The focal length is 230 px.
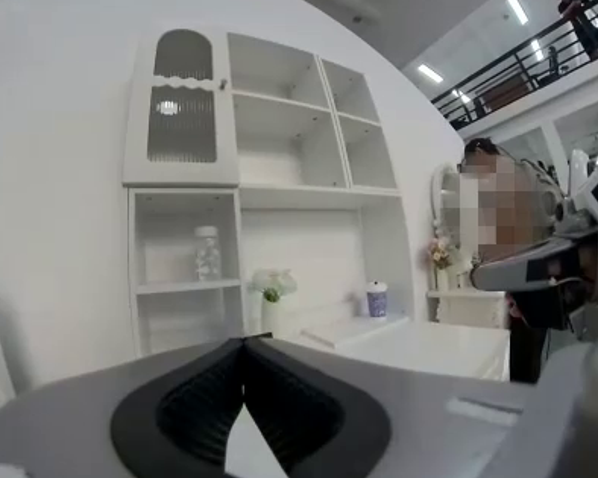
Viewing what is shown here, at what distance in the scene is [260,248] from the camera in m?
0.856

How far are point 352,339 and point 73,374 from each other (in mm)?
951

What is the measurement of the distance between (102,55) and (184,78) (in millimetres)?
582

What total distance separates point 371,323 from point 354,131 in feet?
2.632

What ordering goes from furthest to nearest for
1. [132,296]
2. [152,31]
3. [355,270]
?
[355,270], [152,31], [132,296]

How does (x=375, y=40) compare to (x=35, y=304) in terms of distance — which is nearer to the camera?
(x=35, y=304)

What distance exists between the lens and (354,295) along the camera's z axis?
1.068 m

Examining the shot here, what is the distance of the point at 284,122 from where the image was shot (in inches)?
32.79

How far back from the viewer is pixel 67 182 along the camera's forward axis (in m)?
0.509

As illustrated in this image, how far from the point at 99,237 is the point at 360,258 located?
3.570 feet

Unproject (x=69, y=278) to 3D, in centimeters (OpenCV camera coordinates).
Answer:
(-72.0, 14.1, 49.8)

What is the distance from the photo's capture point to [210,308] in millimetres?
733

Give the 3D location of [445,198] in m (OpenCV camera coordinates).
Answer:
(1.099, -0.288, 1.627)

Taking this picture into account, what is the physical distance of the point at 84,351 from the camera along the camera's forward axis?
1.626ft

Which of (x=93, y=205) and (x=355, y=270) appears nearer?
(x=93, y=205)

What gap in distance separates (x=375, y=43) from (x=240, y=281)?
19.365ft

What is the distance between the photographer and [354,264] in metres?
1.091

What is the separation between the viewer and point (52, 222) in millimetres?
477

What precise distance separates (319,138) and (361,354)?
30.54 inches

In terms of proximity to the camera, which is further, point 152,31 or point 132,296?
point 152,31

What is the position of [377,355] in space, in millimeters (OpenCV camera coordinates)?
(229, 326, 619)

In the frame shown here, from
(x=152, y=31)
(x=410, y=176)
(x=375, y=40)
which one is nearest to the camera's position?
(x=152, y=31)

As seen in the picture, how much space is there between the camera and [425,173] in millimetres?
1599
